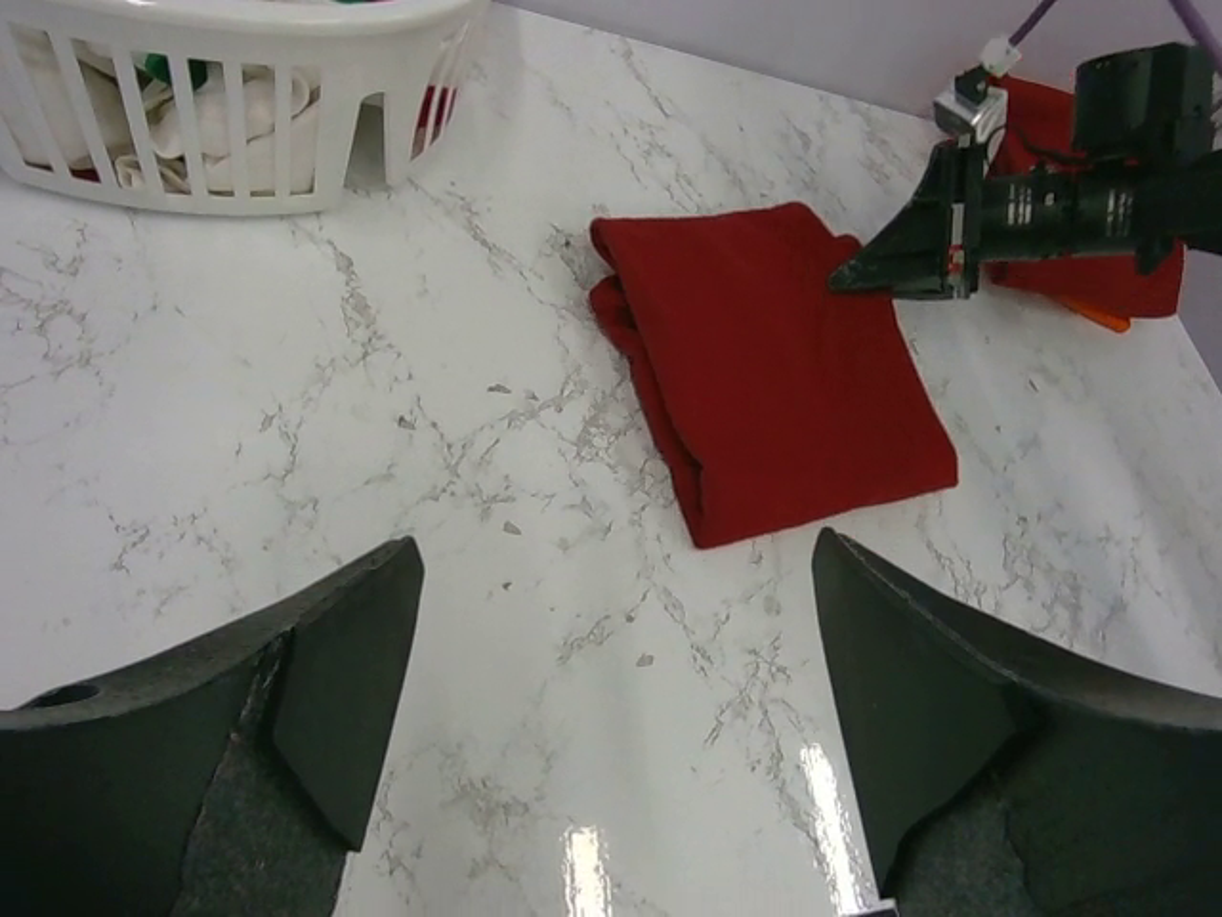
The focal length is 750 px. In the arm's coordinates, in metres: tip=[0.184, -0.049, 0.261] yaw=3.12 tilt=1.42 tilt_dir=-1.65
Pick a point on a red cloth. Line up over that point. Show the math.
Red cloth: at (791, 415)
Spot straight below the gripper: (436, 755)
Gap right in the picture ≈ 0.206 m
Gap up in the picture ≈ 0.223 m
Picture right, in the arm's axes = (cos(yaw), sin(yaw)) = (cos(3.12), sin(3.12)) = (-1.000, 0.022)
Picture up, in the arm's axes = (-sin(yaw), cos(yaw)) = (-0.022, -1.000)
Move = gap right × picture right + gap up × picture up = 0.206 × (-1.000, 0.022) + 0.223 × (-0.022, -1.000) = (-0.211, -0.218) m
New position = tip + move = (0.184, -0.049) + (-0.211, -0.218) = (-0.027, -0.267) m
Distance to move = √((-0.211)² + (-0.218)²) = 0.303 m
Lined up before the move (within 0.02 m)? 0.303 ≥ 0.02, so no
